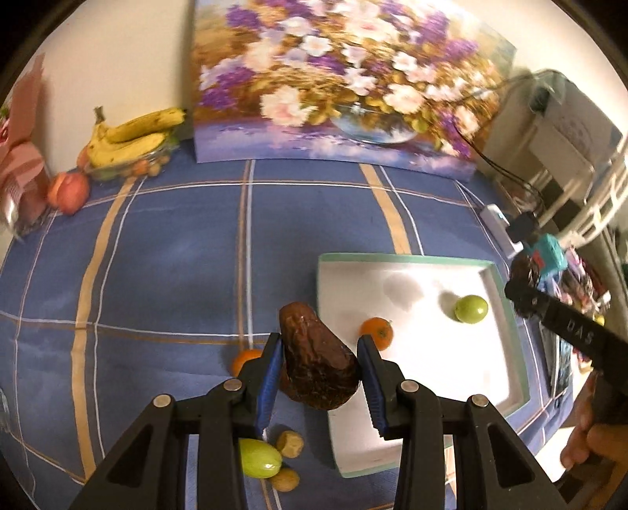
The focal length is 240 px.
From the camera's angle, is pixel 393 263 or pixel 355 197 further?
pixel 355 197

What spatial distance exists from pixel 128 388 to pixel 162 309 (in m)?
0.098

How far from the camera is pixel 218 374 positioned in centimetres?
20.5

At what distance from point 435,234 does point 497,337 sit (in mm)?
188

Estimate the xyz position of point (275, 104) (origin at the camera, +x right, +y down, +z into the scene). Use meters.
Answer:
(-0.064, -0.260, 0.296)

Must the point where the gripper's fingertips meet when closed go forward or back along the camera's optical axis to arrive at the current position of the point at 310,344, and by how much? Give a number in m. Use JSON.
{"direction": "back", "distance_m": 0.031}

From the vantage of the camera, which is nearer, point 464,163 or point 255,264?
point 255,264

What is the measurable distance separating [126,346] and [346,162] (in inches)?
17.00

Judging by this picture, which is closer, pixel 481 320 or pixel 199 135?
pixel 481 320

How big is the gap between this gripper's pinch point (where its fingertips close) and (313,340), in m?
0.031

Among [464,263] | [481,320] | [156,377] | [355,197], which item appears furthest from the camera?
[355,197]

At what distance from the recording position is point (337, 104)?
0.310 m

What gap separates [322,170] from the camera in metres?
0.371

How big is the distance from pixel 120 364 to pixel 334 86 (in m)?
0.464

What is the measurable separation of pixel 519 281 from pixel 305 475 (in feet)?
0.818

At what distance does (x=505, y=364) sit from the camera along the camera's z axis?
0.255m

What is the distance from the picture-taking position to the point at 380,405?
6.8 centimetres

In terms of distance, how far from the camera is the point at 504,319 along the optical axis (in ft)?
0.916

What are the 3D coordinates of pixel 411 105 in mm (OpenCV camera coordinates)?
(163, -294, 317)

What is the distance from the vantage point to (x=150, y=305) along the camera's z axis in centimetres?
22.0

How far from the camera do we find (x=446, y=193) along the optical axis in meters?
0.414

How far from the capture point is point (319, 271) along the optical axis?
0.246 meters

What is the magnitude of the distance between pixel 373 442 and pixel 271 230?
266 millimetres

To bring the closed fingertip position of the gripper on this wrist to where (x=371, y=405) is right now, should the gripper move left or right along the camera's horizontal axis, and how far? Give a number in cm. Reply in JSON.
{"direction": "right", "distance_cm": 2.0}

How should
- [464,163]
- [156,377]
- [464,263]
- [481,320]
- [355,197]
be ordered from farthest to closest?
[464,163] > [355,197] > [464,263] > [481,320] > [156,377]

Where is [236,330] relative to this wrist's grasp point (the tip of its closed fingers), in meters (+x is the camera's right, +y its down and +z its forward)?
(-0.081, 0.021, 0.099)

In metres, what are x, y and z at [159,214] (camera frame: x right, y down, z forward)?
(-0.220, -0.085, 0.277)
